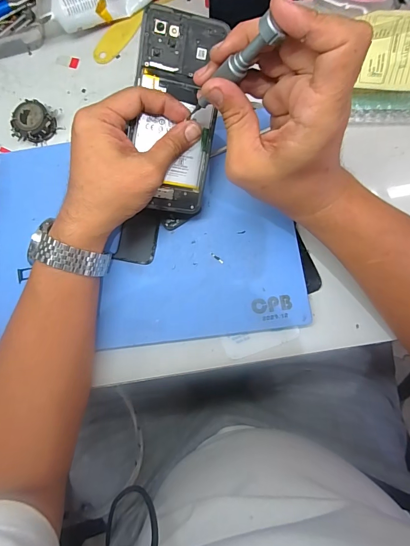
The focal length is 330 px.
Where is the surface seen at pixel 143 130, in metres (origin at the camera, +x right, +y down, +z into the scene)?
(-0.054, -0.125, 0.278)

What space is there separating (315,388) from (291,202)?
1.091 feet

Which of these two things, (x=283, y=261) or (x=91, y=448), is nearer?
(x=283, y=261)

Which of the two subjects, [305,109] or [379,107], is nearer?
[305,109]

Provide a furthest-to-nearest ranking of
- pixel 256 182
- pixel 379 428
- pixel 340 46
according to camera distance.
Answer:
1. pixel 379 428
2. pixel 256 182
3. pixel 340 46

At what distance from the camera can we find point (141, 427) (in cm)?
49.6

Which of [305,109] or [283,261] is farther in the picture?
[283,261]

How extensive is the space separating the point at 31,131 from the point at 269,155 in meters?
0.26

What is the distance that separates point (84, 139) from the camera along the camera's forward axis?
23.7 cm

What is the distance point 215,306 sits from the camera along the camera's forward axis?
1.068 ft

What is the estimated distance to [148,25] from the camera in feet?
0.84

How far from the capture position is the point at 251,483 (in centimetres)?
33.8

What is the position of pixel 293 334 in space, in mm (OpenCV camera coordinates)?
(83, 57, 330)

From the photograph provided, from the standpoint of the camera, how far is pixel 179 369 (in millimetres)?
330

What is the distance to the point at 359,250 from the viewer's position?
267mm

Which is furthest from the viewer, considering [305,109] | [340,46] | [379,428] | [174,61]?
[379,428]

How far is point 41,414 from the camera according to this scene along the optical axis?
0.875 feet

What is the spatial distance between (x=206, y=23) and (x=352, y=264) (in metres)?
0.23

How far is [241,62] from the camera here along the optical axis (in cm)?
20.4

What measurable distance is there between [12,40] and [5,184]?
0.542 feet

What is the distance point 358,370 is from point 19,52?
1.931 feet

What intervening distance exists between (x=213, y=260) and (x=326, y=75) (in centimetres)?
18.7

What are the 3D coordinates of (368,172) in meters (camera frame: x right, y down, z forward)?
(0.169, -0.106, 0.351)
